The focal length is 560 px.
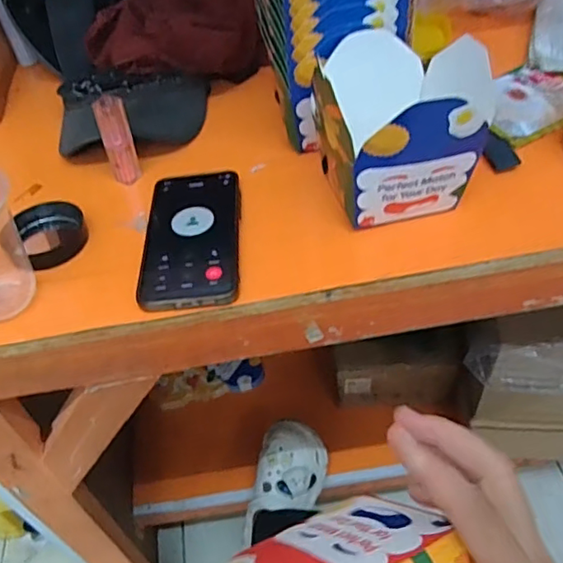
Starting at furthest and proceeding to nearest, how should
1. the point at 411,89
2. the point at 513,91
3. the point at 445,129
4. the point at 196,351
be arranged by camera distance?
the point at 513,91 → the point at 411,89 → the point at 196,351 → the point at 445,129

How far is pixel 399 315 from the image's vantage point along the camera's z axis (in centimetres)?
46.0

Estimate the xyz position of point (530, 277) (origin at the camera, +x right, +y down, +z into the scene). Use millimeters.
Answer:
(195, -2, 461)

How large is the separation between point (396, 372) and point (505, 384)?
20.2 centimetres

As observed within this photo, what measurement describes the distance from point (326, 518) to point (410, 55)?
376mm

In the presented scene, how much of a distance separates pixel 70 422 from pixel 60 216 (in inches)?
7.37

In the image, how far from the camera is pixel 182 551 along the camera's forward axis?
42.92 inches

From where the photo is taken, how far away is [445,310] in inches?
18.25

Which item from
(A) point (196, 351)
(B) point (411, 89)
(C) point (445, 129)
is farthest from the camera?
(B) point (411, 89)

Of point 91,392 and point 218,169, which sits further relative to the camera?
point 218,169

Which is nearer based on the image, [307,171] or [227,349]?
[227,349]

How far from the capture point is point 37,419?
53.5cm

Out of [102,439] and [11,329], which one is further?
[102,439]

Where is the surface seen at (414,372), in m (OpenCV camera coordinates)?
(0.233, 0.163, 1.010)

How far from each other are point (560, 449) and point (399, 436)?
0.871 m

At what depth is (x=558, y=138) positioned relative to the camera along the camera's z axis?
526 mm

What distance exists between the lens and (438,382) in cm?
103.9

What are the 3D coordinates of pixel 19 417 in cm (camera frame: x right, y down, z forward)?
(-24.7, 12.8, 50.1)

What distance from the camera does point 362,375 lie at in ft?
3.449

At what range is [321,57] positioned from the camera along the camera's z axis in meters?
0.476

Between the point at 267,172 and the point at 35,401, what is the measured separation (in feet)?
1.057

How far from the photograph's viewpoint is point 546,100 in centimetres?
54.7

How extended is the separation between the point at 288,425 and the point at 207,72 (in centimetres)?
62.3
